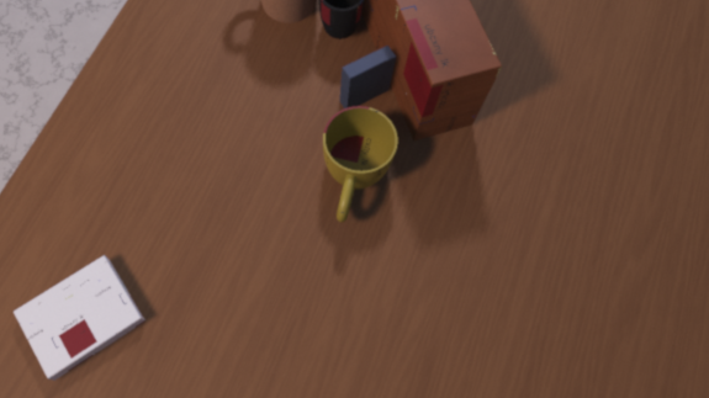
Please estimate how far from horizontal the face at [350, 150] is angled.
0°
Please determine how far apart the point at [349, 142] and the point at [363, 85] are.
0.059 metres
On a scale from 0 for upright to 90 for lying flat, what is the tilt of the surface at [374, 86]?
0°
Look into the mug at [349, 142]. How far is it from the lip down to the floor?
0.050 metres
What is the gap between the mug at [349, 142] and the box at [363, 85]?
0.025 metres
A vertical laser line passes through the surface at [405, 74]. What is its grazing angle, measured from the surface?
0°
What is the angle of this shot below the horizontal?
69°
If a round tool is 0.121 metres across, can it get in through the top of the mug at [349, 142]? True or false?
false
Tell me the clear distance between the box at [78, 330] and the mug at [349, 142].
0.200 metres
